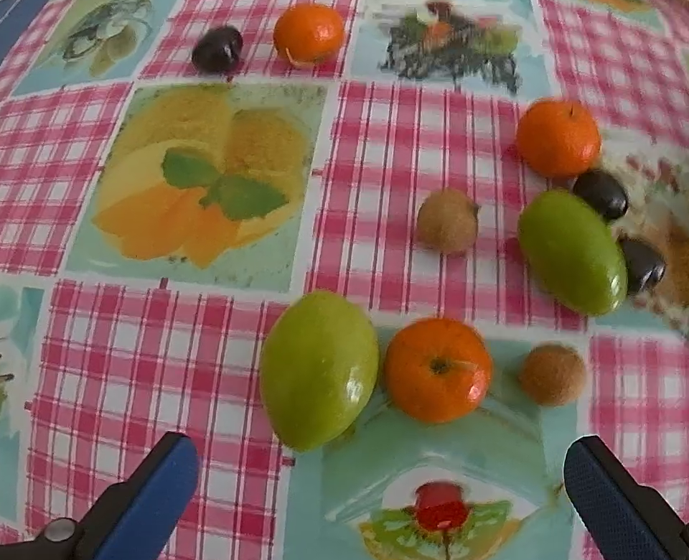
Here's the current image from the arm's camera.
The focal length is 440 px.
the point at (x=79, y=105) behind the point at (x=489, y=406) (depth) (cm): 6.2
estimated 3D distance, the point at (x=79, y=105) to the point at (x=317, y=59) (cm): 15.0
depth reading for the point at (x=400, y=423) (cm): 15.8
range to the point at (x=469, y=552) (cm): 13.9
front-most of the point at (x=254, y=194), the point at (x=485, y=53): point at (x=254, y=194)
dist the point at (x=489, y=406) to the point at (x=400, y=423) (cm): 3.6
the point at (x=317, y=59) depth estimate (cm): 20.6
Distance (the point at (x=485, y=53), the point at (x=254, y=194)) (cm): 15.9
